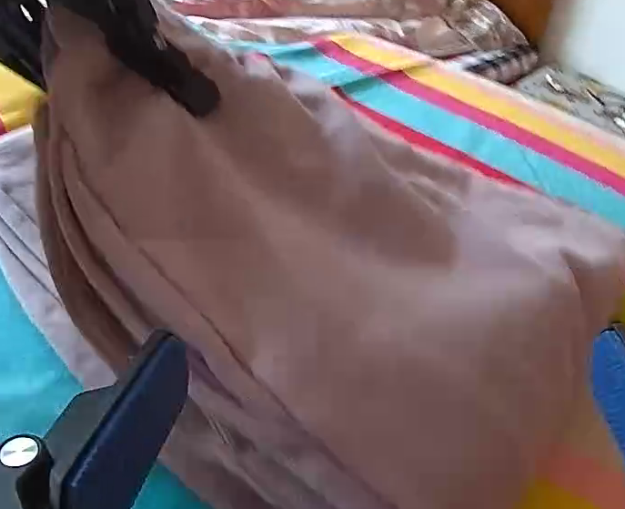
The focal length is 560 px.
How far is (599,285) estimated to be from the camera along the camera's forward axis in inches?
9.80

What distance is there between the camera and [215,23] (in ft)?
3.31

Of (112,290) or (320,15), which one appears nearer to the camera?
(112,290)

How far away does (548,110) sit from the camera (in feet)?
1.84

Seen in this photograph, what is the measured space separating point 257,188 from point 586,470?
0.624 ft

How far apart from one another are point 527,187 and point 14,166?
0.36 metres

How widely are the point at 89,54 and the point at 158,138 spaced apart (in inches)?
1.96

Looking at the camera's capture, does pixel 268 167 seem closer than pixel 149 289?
No

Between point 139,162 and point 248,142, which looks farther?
point 248,142

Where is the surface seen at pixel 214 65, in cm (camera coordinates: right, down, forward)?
(-4.5, -8.2, 23.6)

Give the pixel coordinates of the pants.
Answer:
(345, 268)

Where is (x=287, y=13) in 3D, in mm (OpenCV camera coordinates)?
(-63, -511, 1128)

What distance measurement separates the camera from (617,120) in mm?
1184

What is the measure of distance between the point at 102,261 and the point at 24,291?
0.287 feet

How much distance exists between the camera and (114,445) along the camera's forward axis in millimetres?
85

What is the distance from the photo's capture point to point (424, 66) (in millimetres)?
607

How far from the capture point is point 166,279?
0.18 metres

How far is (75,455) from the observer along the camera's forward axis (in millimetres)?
77
